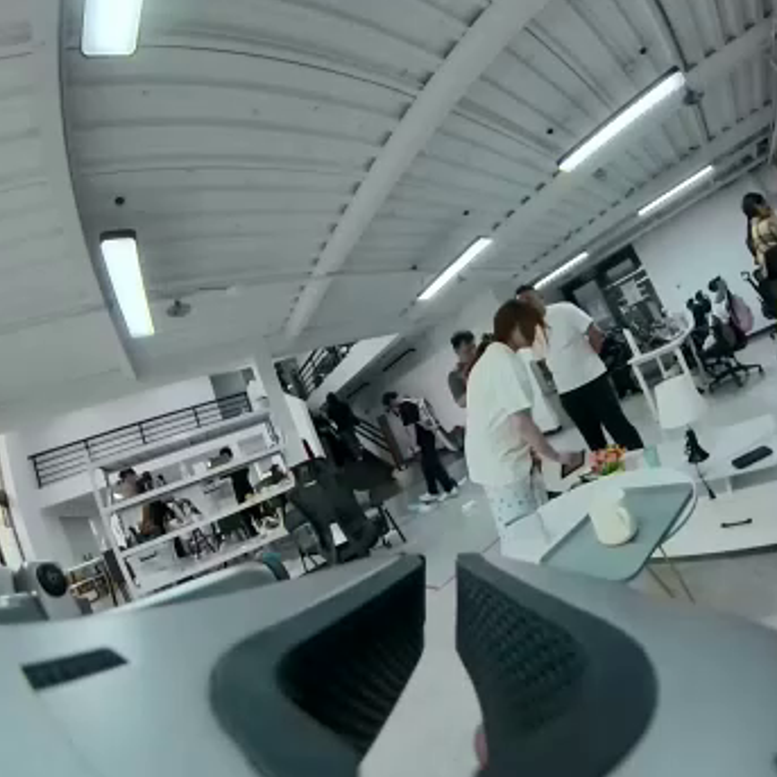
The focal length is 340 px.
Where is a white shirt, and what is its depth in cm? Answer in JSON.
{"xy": [499, 390], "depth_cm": 150.8}
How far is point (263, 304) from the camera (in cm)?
347.0
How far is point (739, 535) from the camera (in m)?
1.021
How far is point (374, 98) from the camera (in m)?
1.719
